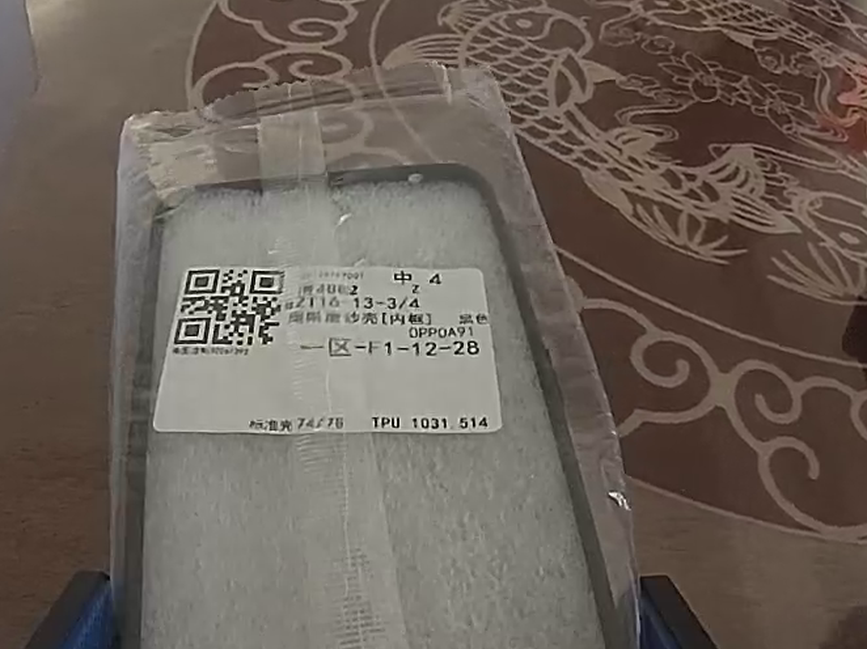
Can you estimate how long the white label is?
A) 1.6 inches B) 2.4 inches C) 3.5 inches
B) 2.4 inches
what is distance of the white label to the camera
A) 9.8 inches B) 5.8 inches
B) 5.8 inches
